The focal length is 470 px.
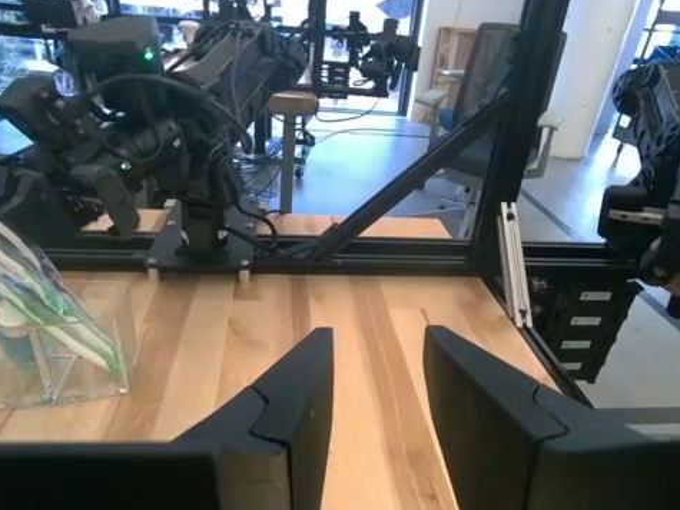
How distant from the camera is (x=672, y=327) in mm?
2100

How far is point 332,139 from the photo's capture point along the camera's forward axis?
4.020m

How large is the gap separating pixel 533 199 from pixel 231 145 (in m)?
3.125

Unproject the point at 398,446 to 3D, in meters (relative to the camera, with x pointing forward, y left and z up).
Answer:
(0.367, -0.047, -0.152)

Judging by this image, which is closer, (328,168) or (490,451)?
(490,451)

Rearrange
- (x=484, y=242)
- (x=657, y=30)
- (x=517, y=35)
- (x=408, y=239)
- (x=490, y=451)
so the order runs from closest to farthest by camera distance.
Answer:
1. (x=490, y=451)
2. (x=517, y=35)
3. (x=484, y=242)
4. (x=408, y=239)
5. (x=657, y=30)

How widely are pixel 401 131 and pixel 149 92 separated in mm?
4234

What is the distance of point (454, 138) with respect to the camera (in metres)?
0.528

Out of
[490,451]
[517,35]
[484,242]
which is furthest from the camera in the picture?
[484,242]

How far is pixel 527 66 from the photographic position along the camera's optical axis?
0.497 m

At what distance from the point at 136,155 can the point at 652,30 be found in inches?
182.60

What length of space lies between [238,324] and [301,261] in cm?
13.0

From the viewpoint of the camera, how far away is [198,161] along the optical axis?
491 mm

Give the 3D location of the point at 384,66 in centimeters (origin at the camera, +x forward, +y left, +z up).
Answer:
(181.5, -17.3, 73.7)

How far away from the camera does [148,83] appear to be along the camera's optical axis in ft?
1.299

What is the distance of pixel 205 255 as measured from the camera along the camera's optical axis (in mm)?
563

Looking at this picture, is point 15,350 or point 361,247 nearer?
point 15,350

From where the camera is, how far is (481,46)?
2.511m

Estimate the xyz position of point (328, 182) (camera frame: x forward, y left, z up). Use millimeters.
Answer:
(3076, 76, 478)

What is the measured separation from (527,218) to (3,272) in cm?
298.3

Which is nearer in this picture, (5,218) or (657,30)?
(5,218)

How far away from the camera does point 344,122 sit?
395.5 centimetres

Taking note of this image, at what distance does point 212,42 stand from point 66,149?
0.708 ft
